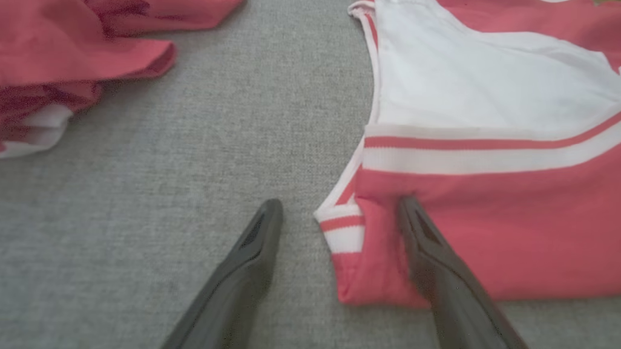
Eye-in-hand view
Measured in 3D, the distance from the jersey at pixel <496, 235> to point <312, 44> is 12 cm.
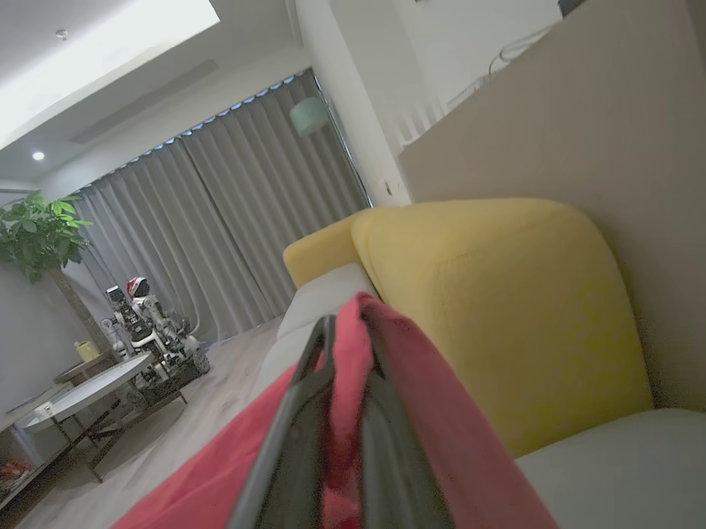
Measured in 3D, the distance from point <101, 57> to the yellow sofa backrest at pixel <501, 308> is 348 cm.
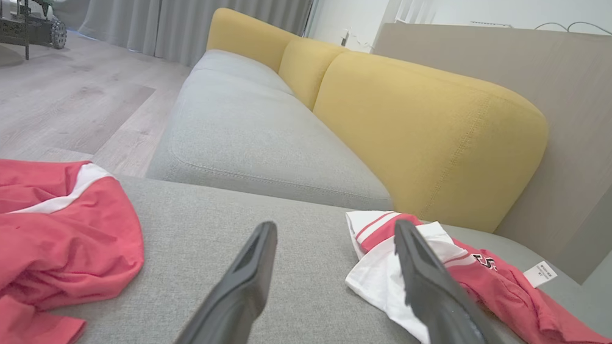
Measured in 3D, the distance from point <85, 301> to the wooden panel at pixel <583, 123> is 99 cm.
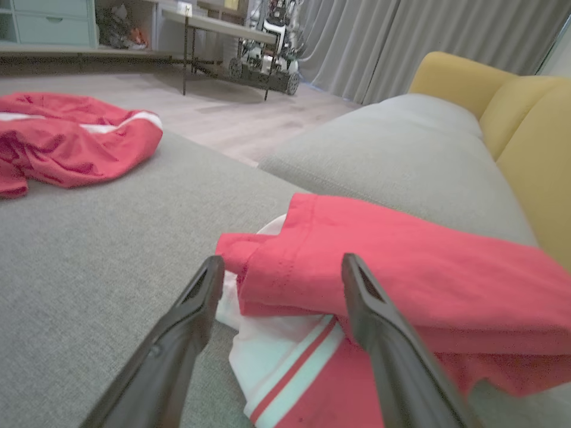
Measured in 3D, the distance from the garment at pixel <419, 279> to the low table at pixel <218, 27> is 217 cm.
